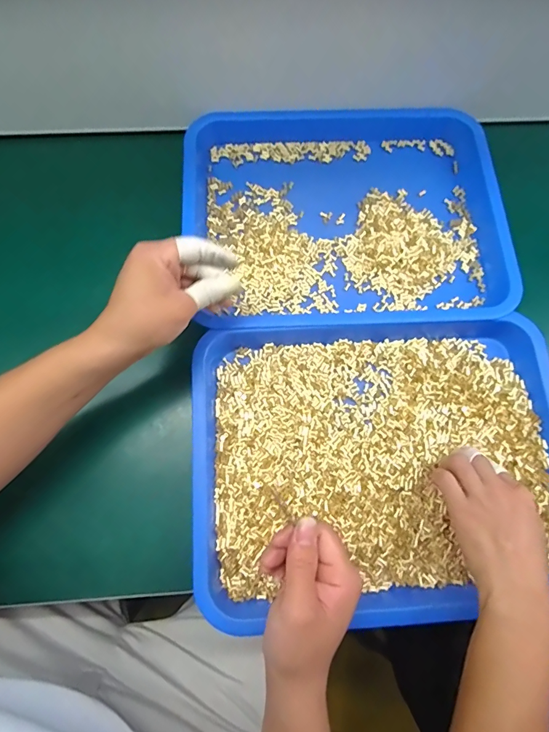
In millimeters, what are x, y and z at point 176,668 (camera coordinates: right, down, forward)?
(-112, 346, 448)

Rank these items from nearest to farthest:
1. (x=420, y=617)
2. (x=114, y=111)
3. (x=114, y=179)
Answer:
(x=420, y=617)
(x=114, y=179)
(x=114, y=111)

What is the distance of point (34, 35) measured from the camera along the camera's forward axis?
48.5 centimetres

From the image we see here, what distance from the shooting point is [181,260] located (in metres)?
0.345

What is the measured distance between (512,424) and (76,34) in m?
0.719

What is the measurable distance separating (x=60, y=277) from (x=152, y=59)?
0.353 meters

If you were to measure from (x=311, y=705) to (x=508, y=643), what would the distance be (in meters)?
0.147

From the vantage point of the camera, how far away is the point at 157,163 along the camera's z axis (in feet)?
1.868

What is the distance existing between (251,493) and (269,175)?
39.8 cm

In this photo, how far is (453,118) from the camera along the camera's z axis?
0.502 metres

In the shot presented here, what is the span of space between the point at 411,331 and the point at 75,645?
530 millimetres

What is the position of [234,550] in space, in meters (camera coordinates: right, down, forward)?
(-0.040, 0.182, 0.386)

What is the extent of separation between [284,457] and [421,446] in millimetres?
148

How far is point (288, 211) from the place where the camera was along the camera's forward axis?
496mm

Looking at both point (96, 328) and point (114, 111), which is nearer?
point (96, 328)

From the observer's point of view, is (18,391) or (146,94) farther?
(146,94)

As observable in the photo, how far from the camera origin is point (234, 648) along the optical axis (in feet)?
1.543

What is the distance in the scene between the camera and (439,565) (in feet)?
1.287

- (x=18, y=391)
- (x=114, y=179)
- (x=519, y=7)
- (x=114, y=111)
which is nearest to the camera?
(x=18, y=391)

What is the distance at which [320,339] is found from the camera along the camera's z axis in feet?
1.469

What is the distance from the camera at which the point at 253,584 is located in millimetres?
381

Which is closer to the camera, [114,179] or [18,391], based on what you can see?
[18,391]

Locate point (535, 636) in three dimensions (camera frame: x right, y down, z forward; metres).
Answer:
(0.184, 0.191, 0.276)
